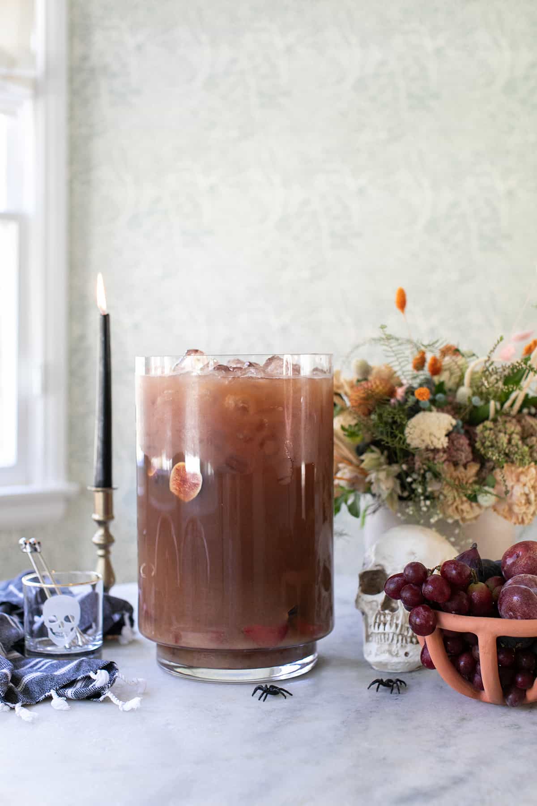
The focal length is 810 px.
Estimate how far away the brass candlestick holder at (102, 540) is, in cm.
104.7
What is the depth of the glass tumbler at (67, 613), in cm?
88.0
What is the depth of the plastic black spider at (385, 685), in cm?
80.3
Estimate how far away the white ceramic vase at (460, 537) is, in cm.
106.8
